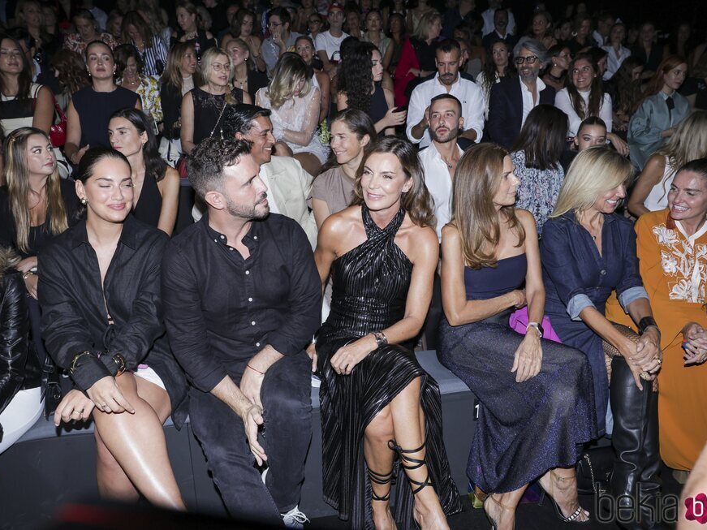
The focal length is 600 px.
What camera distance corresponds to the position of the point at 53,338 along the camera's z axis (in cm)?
230

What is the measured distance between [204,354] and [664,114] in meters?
4.54

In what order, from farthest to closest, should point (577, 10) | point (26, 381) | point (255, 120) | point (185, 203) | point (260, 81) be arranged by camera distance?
point (577, 10) > point (260, 81) > point (185, 203) > point (255, 120) > point (26, 381)

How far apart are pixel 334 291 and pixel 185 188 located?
207 centimetres

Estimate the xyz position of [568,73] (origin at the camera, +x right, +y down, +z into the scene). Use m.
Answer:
(1.84, -1.64, 5.21)

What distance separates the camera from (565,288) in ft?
9.60

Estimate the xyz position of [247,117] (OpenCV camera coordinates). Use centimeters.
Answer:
(-64, -90, 364)

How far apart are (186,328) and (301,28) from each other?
669 cm

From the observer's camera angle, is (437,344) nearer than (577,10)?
Yes

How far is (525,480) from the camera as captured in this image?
2512mm

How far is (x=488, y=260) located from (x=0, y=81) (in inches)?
147

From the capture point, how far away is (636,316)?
2902 millimetres

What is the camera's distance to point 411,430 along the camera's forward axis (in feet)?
7.64

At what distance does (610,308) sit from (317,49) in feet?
16.5

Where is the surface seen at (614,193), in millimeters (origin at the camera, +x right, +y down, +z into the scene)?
(1261, -346, 2943)

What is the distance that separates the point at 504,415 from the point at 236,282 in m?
1.28

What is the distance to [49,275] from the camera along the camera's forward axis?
2.40 m

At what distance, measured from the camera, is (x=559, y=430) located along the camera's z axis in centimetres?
250

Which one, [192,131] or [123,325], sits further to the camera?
[192,131]

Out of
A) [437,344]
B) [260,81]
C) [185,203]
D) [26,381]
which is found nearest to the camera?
[26,381]

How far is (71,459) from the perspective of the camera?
2397 millimetres

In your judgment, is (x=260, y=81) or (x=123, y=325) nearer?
(x=123, y=325)

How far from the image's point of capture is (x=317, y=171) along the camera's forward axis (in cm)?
455
